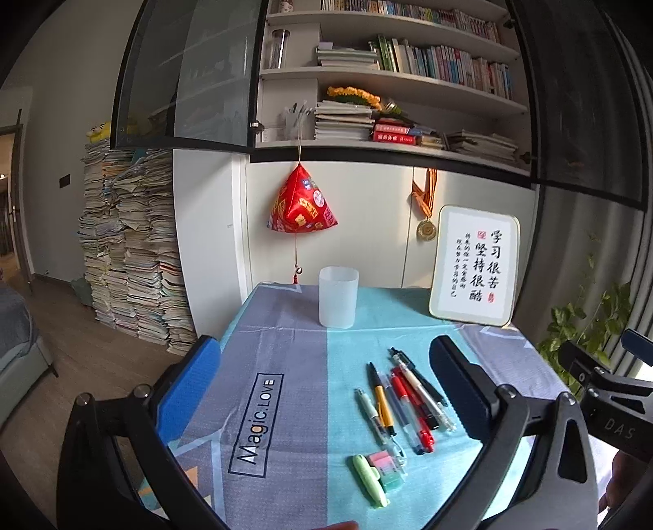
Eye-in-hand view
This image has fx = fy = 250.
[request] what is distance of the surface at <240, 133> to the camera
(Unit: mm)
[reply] 641 millimetres
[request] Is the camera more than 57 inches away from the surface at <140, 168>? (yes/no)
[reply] No
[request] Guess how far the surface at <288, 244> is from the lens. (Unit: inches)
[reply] 31.4 inches
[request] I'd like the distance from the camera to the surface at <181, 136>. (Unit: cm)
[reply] 38.8 centimetres
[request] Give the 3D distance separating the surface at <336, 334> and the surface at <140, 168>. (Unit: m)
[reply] 1.008 metres
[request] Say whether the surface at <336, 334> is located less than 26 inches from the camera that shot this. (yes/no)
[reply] Yes
